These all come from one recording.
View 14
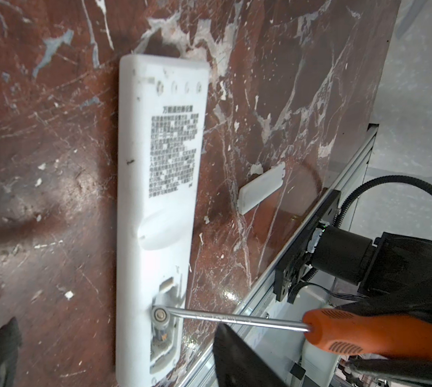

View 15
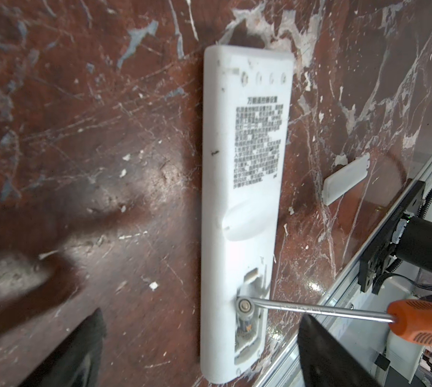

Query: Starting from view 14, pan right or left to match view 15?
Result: left
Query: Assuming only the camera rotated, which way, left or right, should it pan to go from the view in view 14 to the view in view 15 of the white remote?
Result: left
